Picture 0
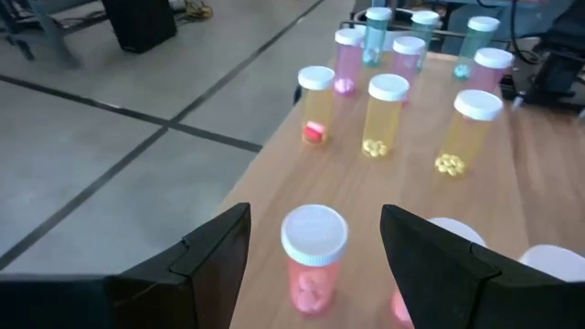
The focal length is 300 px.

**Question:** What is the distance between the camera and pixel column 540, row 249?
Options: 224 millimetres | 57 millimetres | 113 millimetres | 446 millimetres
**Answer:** 113 millimetres

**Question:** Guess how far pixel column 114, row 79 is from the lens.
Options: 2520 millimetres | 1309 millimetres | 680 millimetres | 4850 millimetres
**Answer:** 2520 millimetres

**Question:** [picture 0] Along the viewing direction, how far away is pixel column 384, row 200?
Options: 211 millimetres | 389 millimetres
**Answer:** 211 millimetres

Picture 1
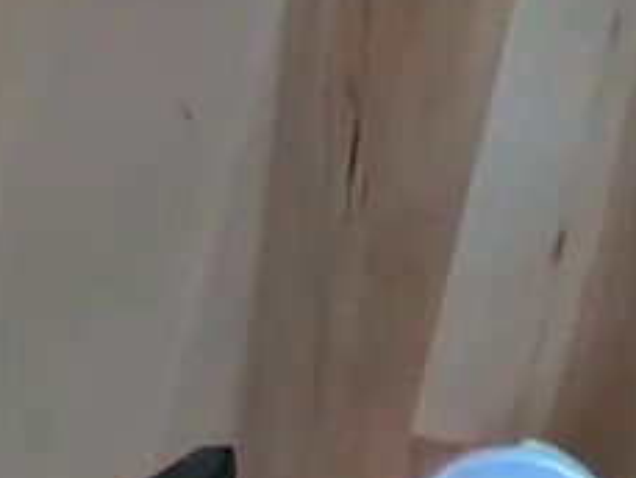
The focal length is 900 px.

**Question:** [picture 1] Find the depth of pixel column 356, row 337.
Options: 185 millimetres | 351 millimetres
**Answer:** 185 millimetres

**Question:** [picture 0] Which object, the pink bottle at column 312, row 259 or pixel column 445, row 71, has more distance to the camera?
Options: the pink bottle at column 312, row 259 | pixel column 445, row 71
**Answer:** pixel column 445, row 71

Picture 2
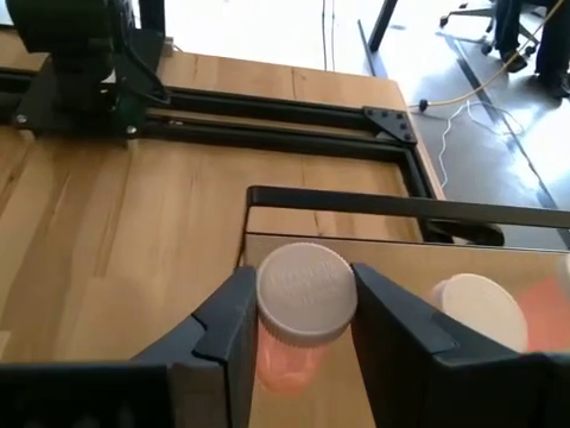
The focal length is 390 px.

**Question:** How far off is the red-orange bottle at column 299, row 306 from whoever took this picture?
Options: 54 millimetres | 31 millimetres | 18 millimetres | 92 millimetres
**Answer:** 92 millimetres

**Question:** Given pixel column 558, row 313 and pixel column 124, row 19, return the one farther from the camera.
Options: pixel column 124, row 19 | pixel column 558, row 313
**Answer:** pixel column 124, row 19

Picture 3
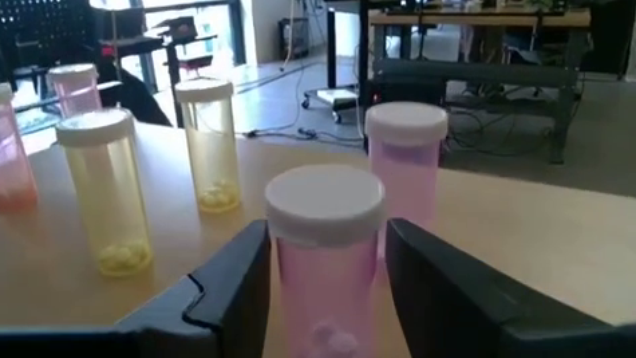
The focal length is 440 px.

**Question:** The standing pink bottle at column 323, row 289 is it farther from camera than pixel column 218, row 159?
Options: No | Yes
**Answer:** No

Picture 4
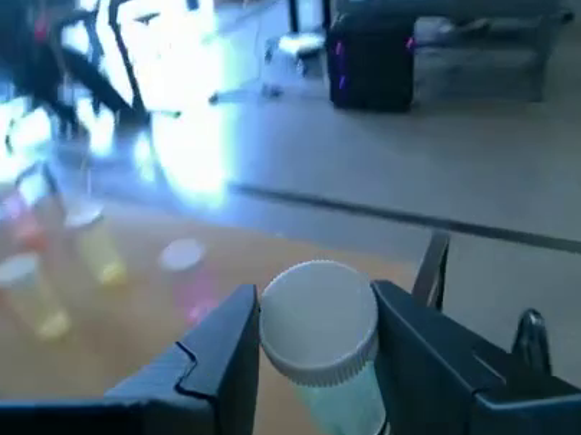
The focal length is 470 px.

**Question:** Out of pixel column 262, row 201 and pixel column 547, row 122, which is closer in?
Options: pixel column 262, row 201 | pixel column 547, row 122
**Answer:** pixel column 262, row 201

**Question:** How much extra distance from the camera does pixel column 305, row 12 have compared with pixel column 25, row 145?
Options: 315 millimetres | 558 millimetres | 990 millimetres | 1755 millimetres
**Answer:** 990 millimetres

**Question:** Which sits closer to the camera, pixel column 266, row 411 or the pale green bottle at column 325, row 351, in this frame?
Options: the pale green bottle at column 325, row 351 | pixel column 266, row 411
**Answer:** the pale green bottle at column 325, row 351

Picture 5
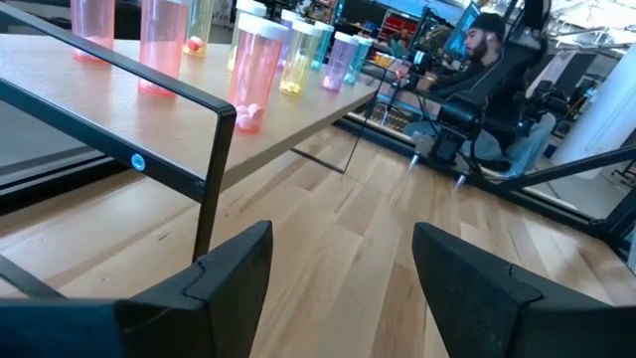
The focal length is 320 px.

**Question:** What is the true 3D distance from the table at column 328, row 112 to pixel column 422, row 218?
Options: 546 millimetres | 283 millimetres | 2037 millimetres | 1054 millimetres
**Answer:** 283 millimetres

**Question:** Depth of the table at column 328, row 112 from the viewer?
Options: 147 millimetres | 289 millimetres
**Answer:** 289 millimetres

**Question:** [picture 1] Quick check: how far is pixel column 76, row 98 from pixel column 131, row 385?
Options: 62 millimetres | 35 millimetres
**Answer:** 62 millimetres

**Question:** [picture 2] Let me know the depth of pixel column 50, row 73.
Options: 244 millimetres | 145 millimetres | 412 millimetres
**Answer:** 412 millimetres

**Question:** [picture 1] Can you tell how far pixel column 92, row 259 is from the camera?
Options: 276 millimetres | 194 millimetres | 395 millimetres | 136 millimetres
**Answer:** 194 millimetres

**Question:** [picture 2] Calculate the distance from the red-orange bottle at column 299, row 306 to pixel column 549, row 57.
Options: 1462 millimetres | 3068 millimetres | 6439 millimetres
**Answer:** 3068 millimetres

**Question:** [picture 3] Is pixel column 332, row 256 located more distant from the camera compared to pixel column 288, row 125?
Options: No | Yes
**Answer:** No

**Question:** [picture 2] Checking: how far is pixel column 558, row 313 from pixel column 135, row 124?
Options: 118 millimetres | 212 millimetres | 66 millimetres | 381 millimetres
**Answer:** 381 millimetres

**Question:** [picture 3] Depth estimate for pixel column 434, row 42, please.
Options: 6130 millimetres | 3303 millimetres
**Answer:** 3303 millimetres

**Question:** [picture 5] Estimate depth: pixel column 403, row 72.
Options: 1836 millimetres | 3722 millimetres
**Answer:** 1836 millimetres

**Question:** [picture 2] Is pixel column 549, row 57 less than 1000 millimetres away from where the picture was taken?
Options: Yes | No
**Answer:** No

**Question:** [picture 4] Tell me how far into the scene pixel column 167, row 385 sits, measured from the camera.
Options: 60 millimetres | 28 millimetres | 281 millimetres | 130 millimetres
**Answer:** 60 millimetres

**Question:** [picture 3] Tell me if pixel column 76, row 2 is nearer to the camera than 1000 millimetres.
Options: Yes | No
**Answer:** No

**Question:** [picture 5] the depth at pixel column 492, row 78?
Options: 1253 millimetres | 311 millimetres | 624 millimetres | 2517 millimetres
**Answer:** 624 millimetres

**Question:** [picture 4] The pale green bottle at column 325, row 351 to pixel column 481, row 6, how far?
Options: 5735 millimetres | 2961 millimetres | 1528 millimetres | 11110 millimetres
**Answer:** 2961 millimetres

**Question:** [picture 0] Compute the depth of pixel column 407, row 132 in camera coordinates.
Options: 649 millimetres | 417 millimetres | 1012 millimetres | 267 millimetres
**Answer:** 267 millimetres

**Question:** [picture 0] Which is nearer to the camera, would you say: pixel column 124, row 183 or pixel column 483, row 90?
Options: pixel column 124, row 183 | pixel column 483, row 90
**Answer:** pixel column 483, row 90

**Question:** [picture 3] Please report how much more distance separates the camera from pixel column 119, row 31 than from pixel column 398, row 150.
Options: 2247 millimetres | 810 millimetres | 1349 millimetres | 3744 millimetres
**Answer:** 2247 millimetres

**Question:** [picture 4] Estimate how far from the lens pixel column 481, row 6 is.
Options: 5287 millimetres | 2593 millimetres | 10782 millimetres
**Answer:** 2593 millimetres

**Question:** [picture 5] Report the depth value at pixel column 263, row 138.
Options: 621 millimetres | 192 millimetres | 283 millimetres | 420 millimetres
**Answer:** 192 millimetres

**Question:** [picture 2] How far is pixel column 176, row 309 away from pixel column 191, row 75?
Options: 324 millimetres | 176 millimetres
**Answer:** 324 millimetres

